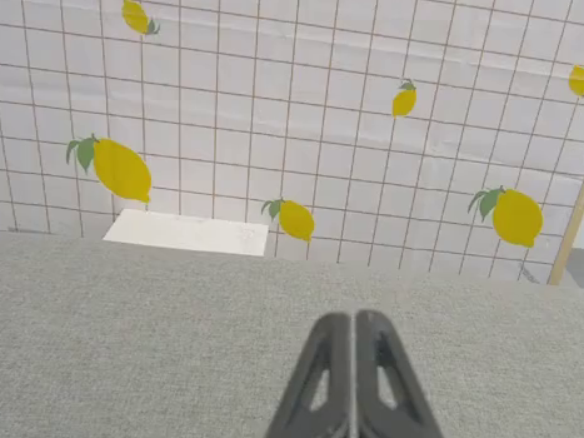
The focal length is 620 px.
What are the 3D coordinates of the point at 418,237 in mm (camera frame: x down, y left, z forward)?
(28, -197, 951)

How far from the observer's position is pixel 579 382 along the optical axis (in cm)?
31.2

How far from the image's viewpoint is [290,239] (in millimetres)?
958

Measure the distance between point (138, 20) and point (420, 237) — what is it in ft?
1.649

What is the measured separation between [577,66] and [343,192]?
36.4 cm

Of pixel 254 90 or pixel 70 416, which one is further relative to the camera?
pixel 254 90

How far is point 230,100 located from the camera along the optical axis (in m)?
0.873

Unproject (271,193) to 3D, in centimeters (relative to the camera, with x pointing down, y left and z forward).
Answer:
(-3.8, 3.0, 93.1)

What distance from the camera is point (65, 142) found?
91.1cm

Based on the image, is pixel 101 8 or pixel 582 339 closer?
pixel 582 339

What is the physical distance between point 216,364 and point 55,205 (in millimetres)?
737

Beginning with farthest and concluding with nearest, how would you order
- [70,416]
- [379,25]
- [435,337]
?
[379,25]
[435,337]
[70,416]

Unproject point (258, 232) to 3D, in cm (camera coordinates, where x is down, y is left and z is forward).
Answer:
(2.0, 5.1, 93.3)

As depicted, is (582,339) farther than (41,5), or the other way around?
(41,5)

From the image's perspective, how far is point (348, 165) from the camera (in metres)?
0.906

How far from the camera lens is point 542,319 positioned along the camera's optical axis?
374 mm

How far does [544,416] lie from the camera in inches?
11.20

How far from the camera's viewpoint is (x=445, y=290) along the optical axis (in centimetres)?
40.5

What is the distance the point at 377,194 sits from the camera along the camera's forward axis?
92.3 centimetres

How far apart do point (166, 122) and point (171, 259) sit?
0.514 metres

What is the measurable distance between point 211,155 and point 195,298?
22.24 inches

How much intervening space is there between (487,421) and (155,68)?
709 millimetres

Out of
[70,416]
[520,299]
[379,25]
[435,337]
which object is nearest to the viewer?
[70,416]
